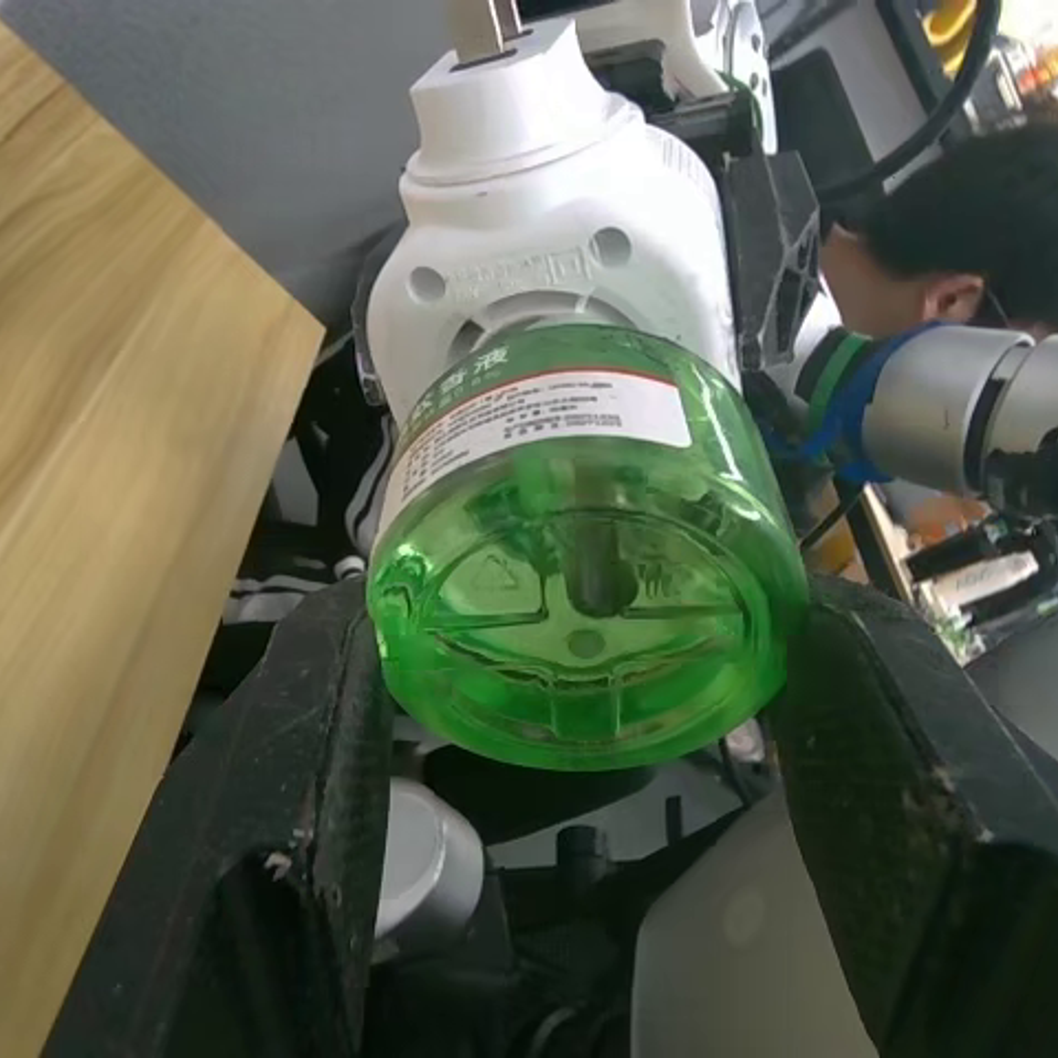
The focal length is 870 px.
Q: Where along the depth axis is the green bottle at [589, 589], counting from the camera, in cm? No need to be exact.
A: 8 centimetres
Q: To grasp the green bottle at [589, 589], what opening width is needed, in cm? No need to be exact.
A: 4 centimetres
